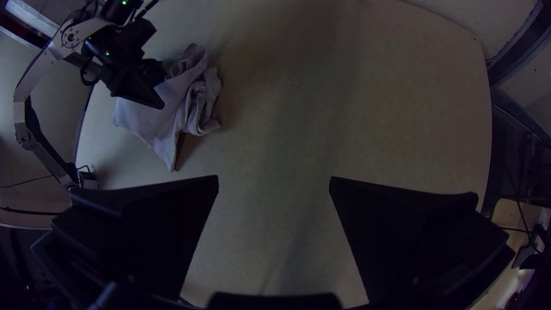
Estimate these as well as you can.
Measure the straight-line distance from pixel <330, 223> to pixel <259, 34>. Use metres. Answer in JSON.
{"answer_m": 0.35}
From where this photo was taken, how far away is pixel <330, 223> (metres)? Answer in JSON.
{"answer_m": 0.25}
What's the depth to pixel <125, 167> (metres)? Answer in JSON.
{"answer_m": 0.38}
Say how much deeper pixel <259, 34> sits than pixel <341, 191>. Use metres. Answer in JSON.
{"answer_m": 0.25}
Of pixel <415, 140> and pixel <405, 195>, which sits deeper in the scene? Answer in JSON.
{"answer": "pixel <415, 140>"}
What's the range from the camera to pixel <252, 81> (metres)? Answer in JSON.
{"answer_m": 0.33}
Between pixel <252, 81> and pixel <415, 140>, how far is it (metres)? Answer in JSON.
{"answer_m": 0.28}
